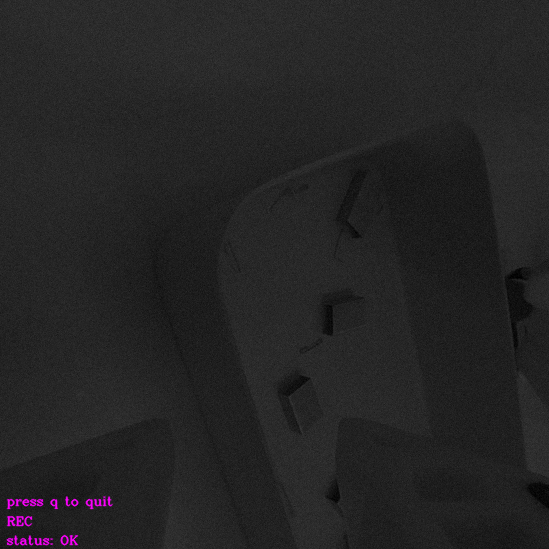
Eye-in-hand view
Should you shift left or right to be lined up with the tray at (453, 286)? Right
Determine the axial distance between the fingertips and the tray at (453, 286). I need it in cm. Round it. Approx. 10 centimetres
